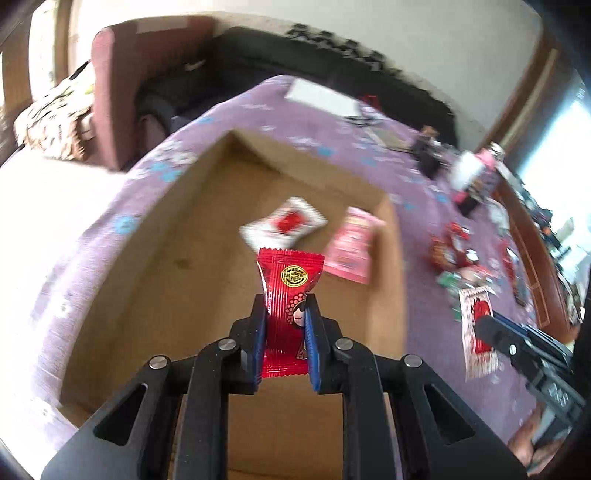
> Measure the straight-line distance from the spot at pixel (290, 396) to the spot at pixel (424, 95). (in inches) Roughly is fine. Return JSON.
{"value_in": 72}
> I need to know: is the spot at pixel (391, 376) over 4.5 inches from the camera? Return JSON.
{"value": false}
> Guess how far the spot at pixel (208, 315) is from the lens. (in inches) Roughly is fine. Return JSON.
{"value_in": 6}
> What's the z-distance of the spot at pixel (290, 396) from the camera, in inches? Roughly is fine. Return JSON.
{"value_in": 5}
> Okay, the spot at pixel (249, 148) versus the spot at pixel (167, 366): which one's closer to the camera? Return JSON.
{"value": "spot at pixel (167, 366)"}
> The spot at pixel (424, 95) and the spot at pixel (146, 327): which of them is farther from the lens? Return JSON.
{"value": "spot at pixel (424, 95)"}
> distance the spot at pixel (391, 376) and the spot at pixel (249, 148)
(in inches) Roughly is fine. Return JSON.
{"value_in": 10}
> The spot at pixel (208, 315) is how far from the spot at pixel (167, 366), in inches? Roughly is fine. Return JSON.
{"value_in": 4}
